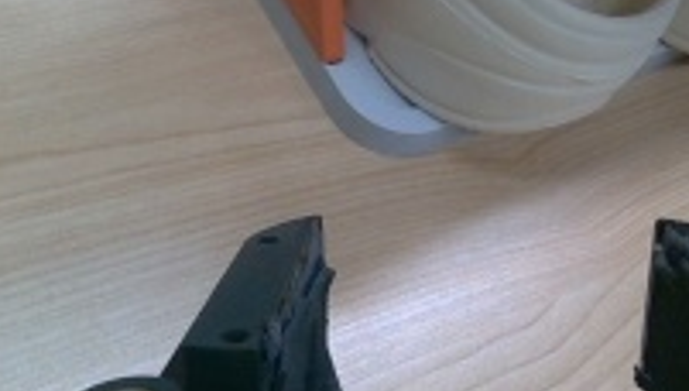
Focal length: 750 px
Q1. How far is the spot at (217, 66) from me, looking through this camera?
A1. 22.9 cm

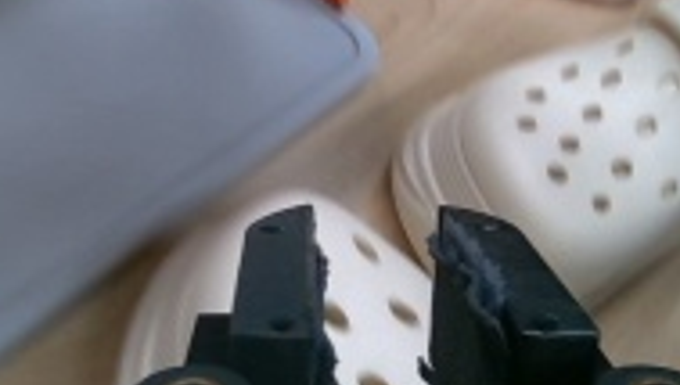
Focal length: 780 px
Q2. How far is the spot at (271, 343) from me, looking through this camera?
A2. 7.7 cm

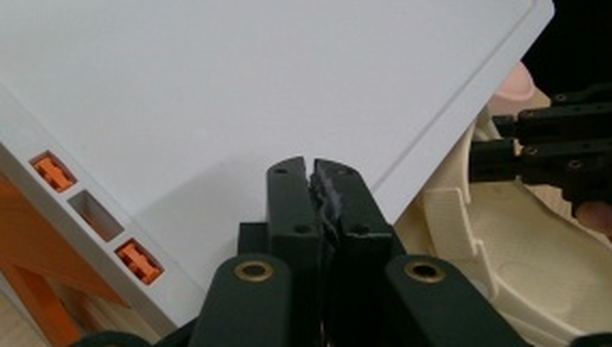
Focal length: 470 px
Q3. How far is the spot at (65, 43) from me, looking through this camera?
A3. 11.4 cm

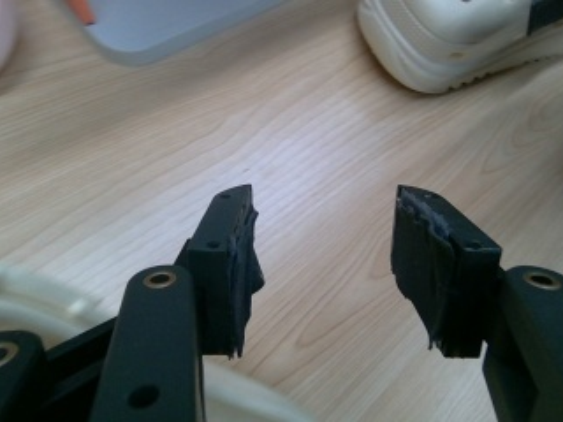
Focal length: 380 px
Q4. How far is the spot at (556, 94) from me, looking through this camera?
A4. 33.3 cm

